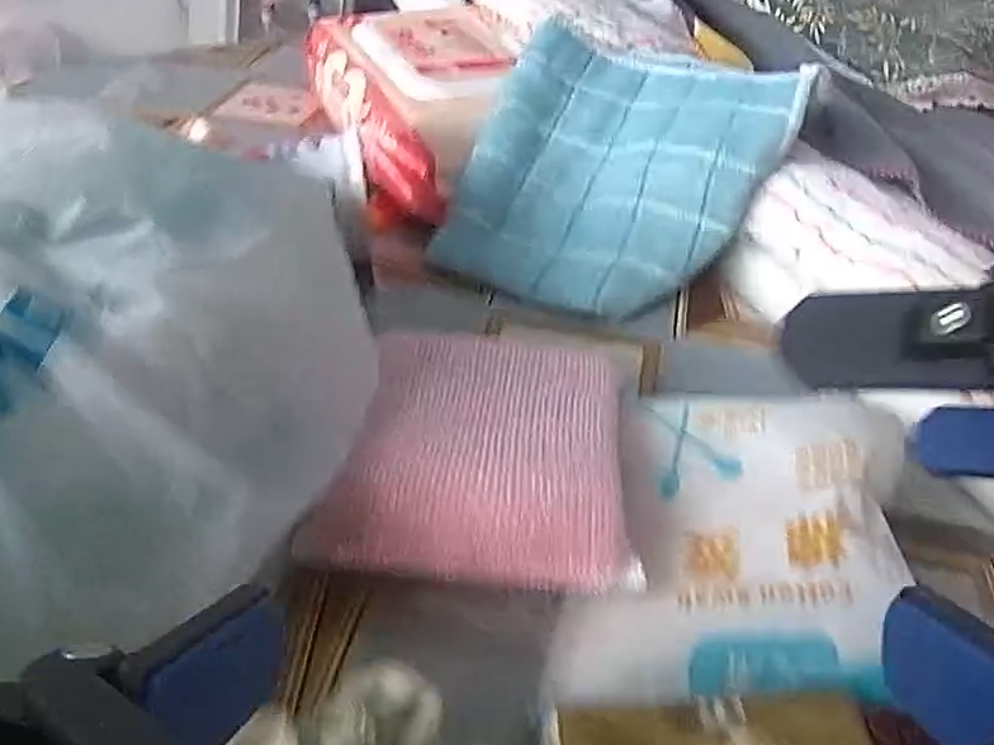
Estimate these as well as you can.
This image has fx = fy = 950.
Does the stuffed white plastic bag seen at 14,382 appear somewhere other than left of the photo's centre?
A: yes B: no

B

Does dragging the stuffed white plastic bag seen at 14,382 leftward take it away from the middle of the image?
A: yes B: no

A

